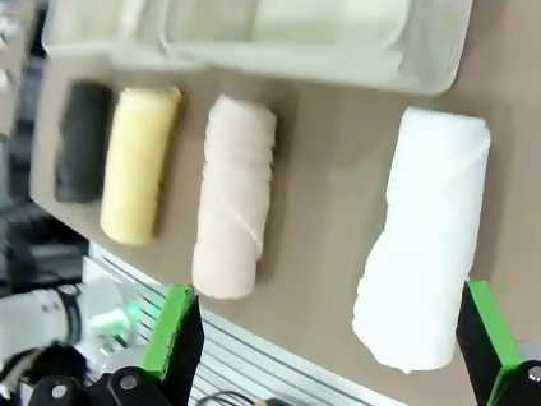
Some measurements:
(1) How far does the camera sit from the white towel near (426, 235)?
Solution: 35 cm
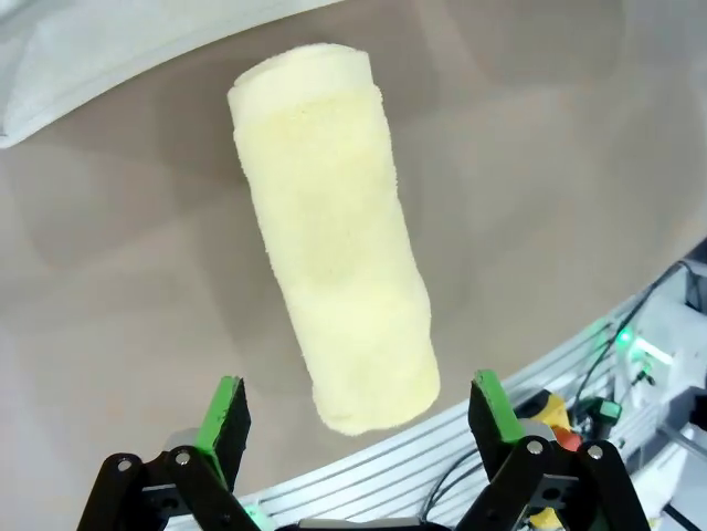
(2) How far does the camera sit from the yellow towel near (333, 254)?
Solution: 19 cm
